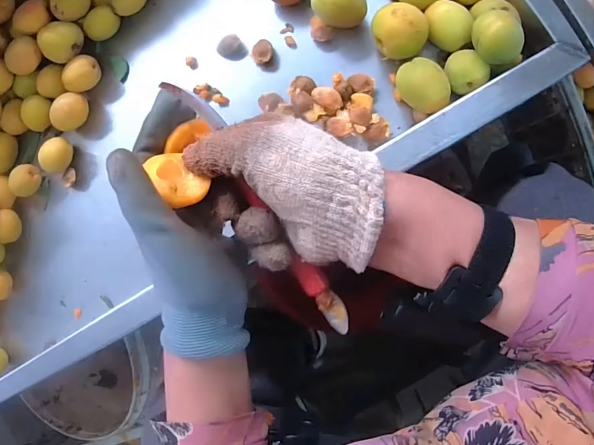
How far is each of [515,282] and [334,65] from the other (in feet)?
0.808

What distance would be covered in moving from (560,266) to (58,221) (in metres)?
0.455

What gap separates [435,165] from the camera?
639mm

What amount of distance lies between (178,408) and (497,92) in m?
0.327

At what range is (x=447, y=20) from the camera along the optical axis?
29.1 cm

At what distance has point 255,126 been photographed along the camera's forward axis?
0.707ft

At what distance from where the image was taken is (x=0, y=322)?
0.423 metres

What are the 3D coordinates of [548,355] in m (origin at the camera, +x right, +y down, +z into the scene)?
(0.162, 0.084, 0.218)

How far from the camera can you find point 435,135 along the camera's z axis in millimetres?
284

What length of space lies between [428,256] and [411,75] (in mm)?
165

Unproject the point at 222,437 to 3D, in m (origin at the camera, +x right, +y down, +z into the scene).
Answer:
(-0.049, 0.145, 0.246)

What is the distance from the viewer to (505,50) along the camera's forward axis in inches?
10.67

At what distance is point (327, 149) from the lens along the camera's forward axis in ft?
0.687

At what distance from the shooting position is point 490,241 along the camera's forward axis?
208 mm

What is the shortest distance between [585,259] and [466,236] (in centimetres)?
8.2

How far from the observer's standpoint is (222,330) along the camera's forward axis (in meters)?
0.243

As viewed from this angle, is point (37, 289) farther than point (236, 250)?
Yes

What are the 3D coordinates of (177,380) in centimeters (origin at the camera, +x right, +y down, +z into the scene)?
(-7.8, 10.5, 25.1)

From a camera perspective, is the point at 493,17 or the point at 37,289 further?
the point at 37,289

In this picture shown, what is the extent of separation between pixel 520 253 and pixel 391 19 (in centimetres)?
20.2
